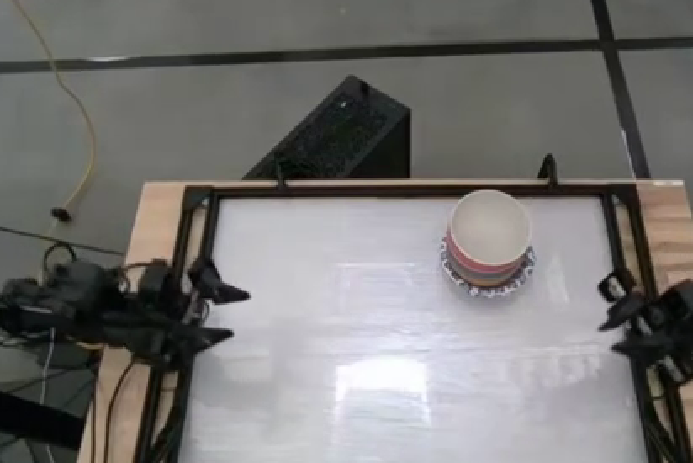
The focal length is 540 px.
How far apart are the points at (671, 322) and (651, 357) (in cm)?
5.8
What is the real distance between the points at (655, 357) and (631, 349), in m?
0.04
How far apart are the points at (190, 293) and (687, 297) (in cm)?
69.5
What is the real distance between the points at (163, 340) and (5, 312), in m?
0.39
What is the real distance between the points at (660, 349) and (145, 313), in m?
0.71
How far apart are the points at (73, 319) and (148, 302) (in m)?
0.12
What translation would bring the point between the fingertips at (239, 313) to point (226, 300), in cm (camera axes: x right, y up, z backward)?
-3.3, 1.6, -4.2
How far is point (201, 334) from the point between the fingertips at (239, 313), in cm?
6.0
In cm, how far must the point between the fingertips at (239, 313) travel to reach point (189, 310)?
7.8
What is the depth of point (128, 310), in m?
0.76
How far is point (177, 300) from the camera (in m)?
0.78
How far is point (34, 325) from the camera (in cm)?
93.7
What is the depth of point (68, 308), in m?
0.78
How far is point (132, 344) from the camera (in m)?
0.90
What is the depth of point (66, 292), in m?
0.71
